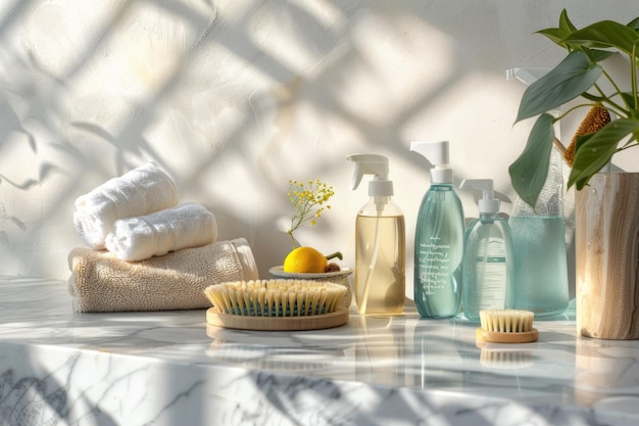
To pick up the yellow flower sprig at pixel (307, 203), how wide is it across? -> 0.05 meters
depth from camera for the frosted blue bottle at pixel (439, 239) -> 1.63 meters
Which object, the terry cloth towel at pixel (156, 277) or the yellow flower sprig at pixel (307, 203), has the longer longest side? -> the terry cloth towel
Please check if the frosted blue bottle at pixel (439, 239)'s width goes beyond 0.1 meters. True or false? -> false
Find the depth of the yellow flower sprig at pixel (307, 203). -> 1.81 meters
Tell me the distance from the camera to the terry cloth towel at pixel (156, 277). -> 1.71 meters
Measure how far the white ceramic dish at pixel (309, 276) and the rolled white towel at pixel (162, 232) are from each other. -> 0.20 meters
